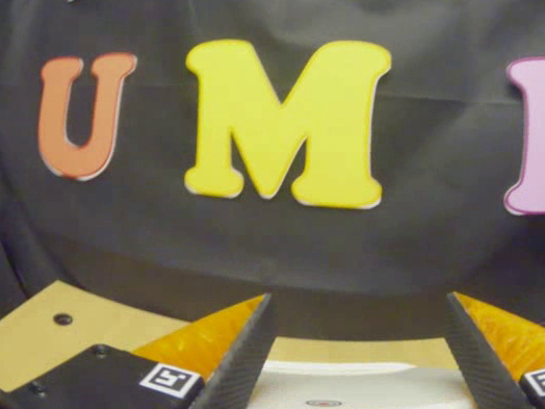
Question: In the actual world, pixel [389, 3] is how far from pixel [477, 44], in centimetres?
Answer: Approximately 17.2 cm.

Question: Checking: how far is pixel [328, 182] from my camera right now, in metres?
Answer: Approximately 0.533 m.

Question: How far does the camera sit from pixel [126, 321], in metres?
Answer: Around 0.709 m.

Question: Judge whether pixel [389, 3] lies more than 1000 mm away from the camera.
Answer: no

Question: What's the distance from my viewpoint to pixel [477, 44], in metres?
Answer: Depth: 0.404 m.

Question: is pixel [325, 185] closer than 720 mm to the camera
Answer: yes

